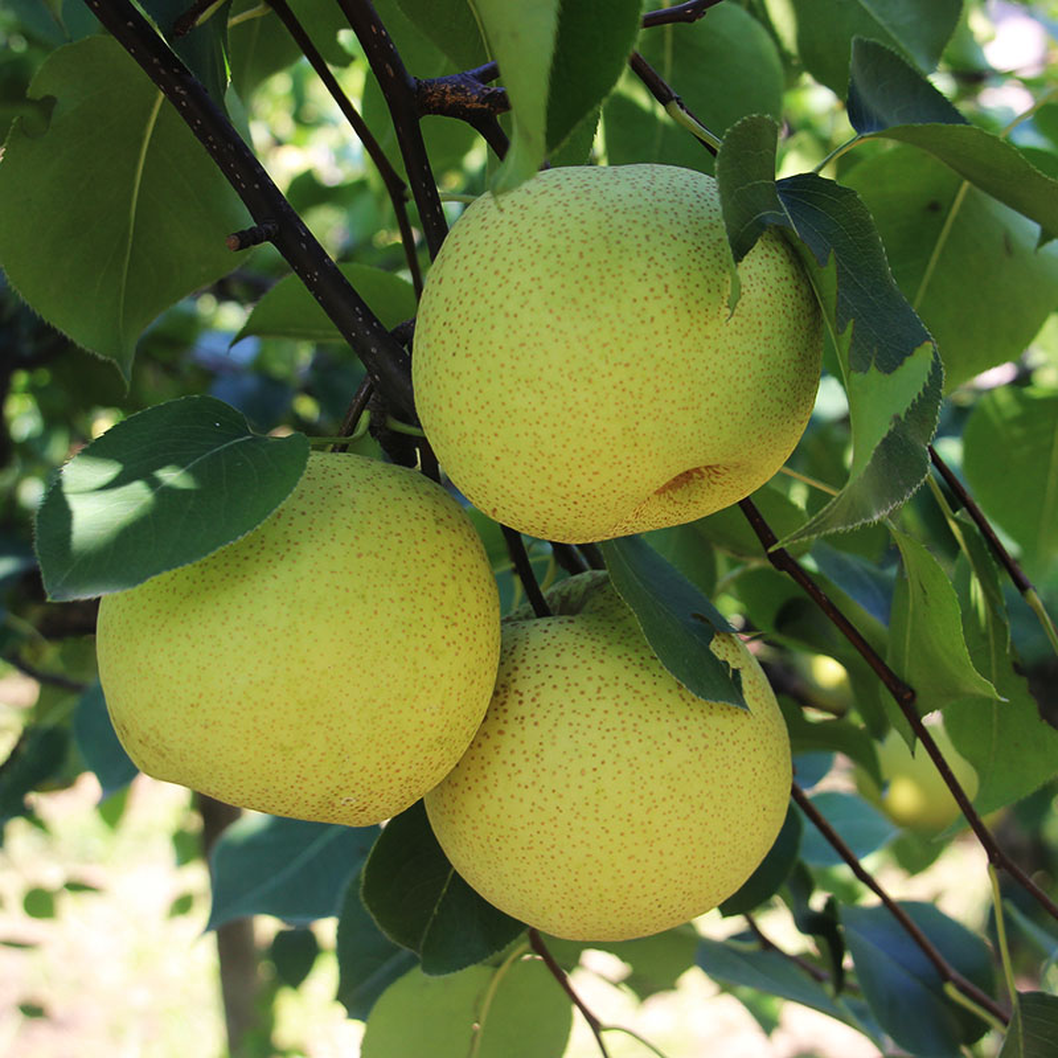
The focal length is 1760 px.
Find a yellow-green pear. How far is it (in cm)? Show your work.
Pixel: (611, 352)
Edge pixels: (413, 360), (817, 352)
Size in pixels = √((817 - 413)² + (360 - 352)²) = 404 px
Real size ≈ 8.3 cm
Distance from the camera = focal length × real size / size in pixels = 1760 × 8.3 / 404 = 36.2 cm
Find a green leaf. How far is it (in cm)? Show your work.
Pixel: (852, 320)
Edge pixels: (757, 118), (911, 491)
Size in pixels = √((911 - 757)² + (491 - 118)²) = 404 px
Real size ≈ 7.9 cm
Distance from the camera = focal length × real size / size in pixels = 1760 × 7.9 / 404 = 34.4 cm
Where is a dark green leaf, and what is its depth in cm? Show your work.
Pixel: (159, 495)
Edge pixels: (37, 556), (299, 434)
Size in pixels = √((299 - 37)² + (556 - 434)²) = 289 px
Real size ≈ 6.0 cm
Distance from the camera = focal length × real size / size in pixels = 1760 × 6.0 / 289 = 36.5 cm
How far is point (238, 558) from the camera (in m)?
0.383
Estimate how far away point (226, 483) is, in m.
0.371
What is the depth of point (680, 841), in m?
0.413
